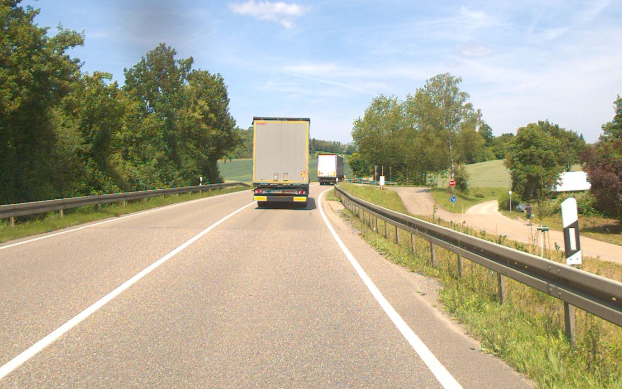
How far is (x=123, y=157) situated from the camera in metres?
48.4

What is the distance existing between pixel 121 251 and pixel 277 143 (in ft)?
58.3

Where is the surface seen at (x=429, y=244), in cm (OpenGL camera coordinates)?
(200, -80, -1236)

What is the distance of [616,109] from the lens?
6458 cm

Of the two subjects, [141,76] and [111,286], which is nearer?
[111,286]

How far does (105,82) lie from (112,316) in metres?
32.7

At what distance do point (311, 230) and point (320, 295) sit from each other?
1125 centimetres

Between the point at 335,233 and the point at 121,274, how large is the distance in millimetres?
8992

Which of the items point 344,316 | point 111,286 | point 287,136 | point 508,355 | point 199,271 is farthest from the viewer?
point 287,136

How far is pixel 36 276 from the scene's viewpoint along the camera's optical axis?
429 inches

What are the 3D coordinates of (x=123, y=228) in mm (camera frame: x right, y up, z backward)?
(-5414, -925, -21009)

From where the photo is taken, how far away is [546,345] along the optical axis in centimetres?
618

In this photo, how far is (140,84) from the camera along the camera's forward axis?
55993mm

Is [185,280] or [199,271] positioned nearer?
[185,280]

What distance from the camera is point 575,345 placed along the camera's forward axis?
605cm

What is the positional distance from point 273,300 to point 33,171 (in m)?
21.6

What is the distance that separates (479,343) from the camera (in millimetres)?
6841

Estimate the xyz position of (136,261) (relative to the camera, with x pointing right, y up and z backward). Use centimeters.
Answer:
(-313, -113, -1304)

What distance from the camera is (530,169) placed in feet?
243

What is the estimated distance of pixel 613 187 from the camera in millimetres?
53424

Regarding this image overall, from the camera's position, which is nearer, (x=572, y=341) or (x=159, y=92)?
(x=572, y=341)

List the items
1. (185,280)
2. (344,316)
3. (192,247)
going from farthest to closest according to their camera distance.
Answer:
(192,247) > (185,280) > (344,316)

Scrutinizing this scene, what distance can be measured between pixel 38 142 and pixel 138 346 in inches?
972
